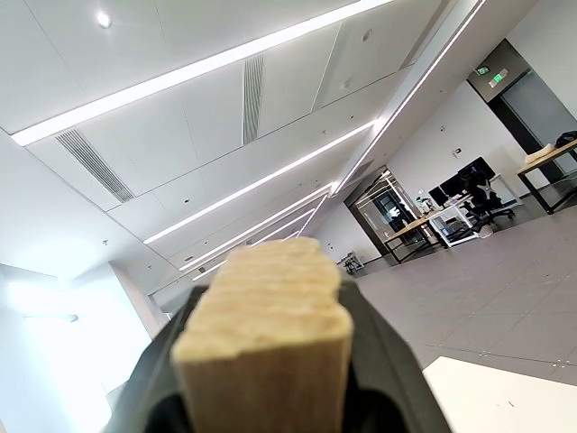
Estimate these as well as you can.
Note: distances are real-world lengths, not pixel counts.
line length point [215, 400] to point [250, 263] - 3.9 centimeters
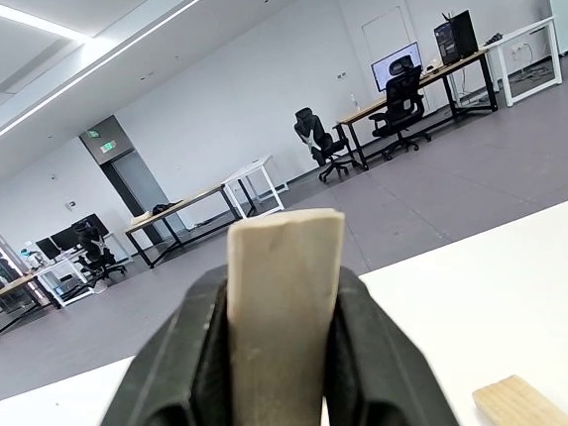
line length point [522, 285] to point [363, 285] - 29.5 centimeters
